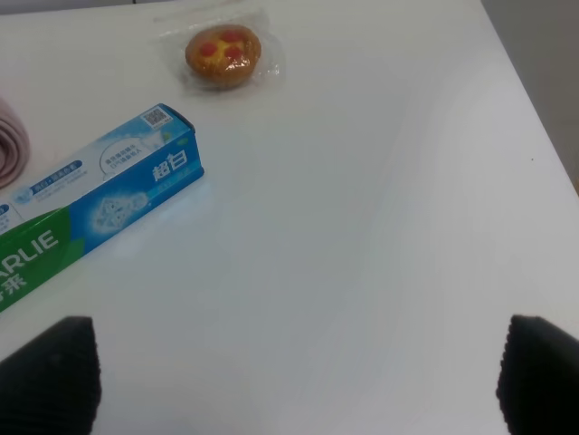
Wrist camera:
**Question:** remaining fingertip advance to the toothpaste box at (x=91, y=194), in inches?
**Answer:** 11.0 in

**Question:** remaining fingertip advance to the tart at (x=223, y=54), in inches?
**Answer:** 17.3 in

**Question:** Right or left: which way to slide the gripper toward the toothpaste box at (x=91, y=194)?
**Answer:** left

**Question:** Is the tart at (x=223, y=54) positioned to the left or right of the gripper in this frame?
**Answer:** left

